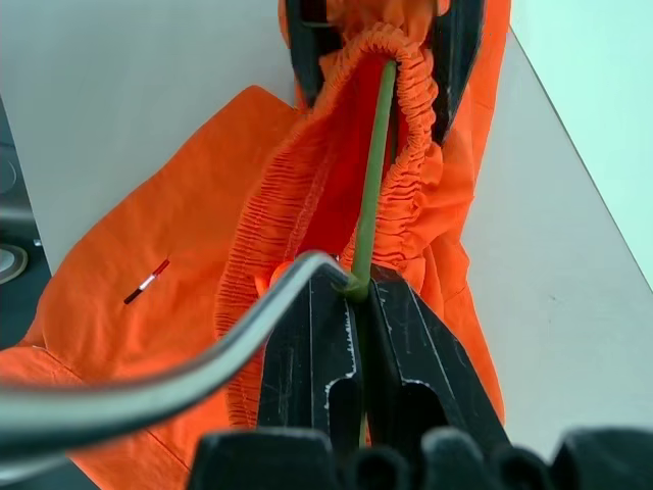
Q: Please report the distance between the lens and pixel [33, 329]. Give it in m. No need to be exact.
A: ~0.23m.
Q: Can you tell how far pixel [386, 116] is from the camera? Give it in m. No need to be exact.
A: ~0.10m.
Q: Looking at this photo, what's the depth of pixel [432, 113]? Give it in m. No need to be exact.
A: ~0.12m.
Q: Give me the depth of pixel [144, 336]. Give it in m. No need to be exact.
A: ~0.23m.
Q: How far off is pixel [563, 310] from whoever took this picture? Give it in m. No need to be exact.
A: ~0.25m.
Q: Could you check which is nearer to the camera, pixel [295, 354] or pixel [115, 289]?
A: Pixel [295, 354].
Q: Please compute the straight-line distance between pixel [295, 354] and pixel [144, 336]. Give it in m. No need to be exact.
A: ~0.19m.
